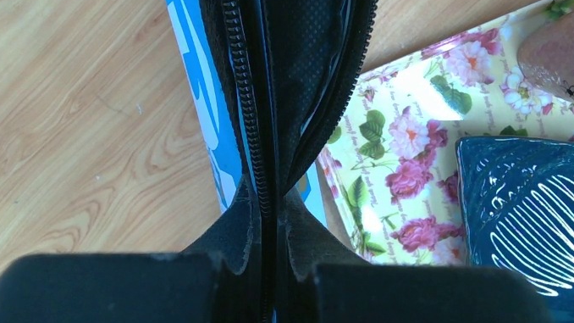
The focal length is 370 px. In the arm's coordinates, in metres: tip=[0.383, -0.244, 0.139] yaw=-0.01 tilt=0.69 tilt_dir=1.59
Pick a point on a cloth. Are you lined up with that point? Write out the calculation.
Cloth: at (416, 128)
Spot straight below the gripper: (275, 130)
Gap right in the image ~ 0.104 m
Gap up in the image ~ 0.003 m
Image right, in the arm's axes = (cos(yaw), sin(yaw)) = (cos(-0.01), sin(-0.01)) = (1.000, -0.010)
Image up, in the arm's axes = (-sin(yaw), cos(yaw)) = (0.010, 1.000)
Move = gap right * image right + gap up * image up = 0.104 * (1.000, -0.010) + 0.003 * (0.010, 1.000) = (0.104, 0.002) m
Goal = tip + move = (0.383, -0.244) + (0.104, 0.002) = (0.487, -0.242) m
Distance to move = sqrt(0.104**2 + 0.002**2) = 0.104 m
Lined up (within 0.02 m)? 0.104 >= 0.02, so no
